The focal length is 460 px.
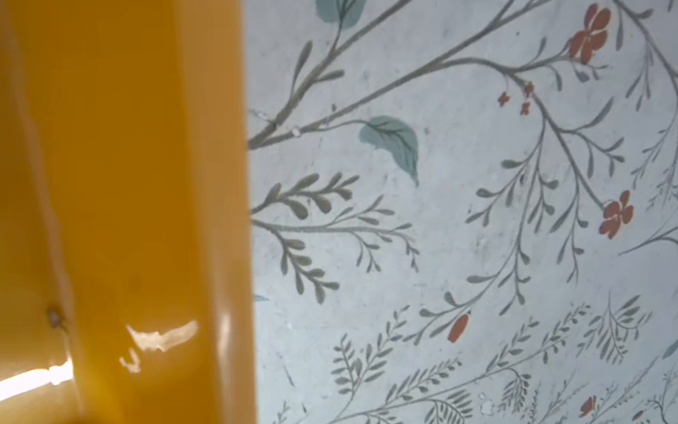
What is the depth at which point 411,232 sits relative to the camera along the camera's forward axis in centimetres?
15.0

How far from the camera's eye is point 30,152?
9.2 centimetres

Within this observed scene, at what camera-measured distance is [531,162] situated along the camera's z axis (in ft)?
0.555

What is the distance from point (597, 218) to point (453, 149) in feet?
0.264

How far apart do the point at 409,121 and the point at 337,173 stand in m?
0.024

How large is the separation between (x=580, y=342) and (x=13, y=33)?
0.237 metres

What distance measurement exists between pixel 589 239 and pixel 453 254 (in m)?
0.067

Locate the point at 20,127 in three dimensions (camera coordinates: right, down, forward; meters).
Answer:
(-0.068, -0.018, 0.090)

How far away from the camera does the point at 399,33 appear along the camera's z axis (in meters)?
0.127

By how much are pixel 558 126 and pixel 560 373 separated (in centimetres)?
11.5

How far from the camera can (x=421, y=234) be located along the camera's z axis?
15.3 cm

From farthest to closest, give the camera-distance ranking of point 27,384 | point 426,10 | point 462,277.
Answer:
point 462,277 → point 426,10 → point 27,384

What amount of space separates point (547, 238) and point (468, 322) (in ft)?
0.126

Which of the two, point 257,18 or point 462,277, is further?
point 462,277

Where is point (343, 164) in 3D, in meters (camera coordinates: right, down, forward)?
(0.000, -0.011, 0.129)

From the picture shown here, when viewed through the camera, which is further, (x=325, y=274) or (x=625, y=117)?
(x=625, y=117)

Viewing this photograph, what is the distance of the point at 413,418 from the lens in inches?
7.24

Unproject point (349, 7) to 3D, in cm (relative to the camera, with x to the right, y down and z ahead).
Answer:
(0.0, -4.3, 11.7)

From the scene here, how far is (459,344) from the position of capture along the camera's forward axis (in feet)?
0.597

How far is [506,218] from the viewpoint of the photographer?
0.172 meters

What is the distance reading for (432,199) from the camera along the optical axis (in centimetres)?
15.0

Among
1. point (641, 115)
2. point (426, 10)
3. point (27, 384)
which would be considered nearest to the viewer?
point (27, 384)
